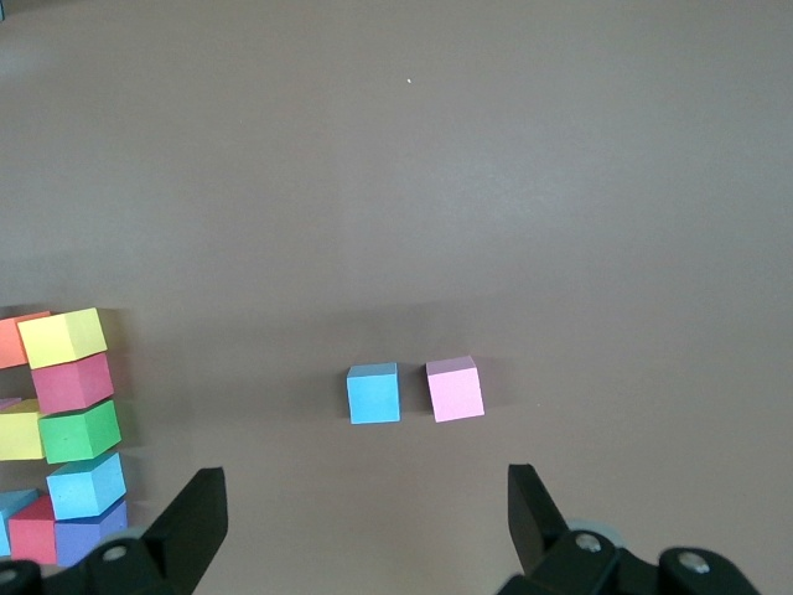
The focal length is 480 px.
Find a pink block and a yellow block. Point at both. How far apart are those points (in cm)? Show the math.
Pink block: at (455, 391), depth: about 58.4 cm
Yellow block: at (67, 337), depth: about 58.6 cm
Difference across the image: about 48.2 cm
Depth difference = 58.6 - 58.4 = 0.2 cm
Straight-line distance = sqrt(difference across the image^2 + depth difference^2) = sqrt(48.2^2 + 0.2^2) = 48.2 cm
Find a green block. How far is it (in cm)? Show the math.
Pixel: (72, 436)
Edge pixels: (75, 412), (87, 459)
Span in the image = sqrt((87 - 75)^2 + (459 - 412)^2) = 49 px
Real span: about 6.2 cm
Distance = focal length * real span / span in the image = 480 * 6.2 / 49 = 60.7 cm
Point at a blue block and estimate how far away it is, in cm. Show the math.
Pixel: (373, 384)
Edge pixels: (349, 395), (398, 392)
Span in the image = sqrt((398 - 349)^2 + (395 - 392)^2) = 49 px
Real span: about 6.1 cm
Distance = focal length * real span / span in the image = 480 * 6.1 / 49 = 59.8 cm
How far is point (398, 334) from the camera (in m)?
0.637
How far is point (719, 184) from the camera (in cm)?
59.6
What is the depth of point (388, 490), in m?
0.664
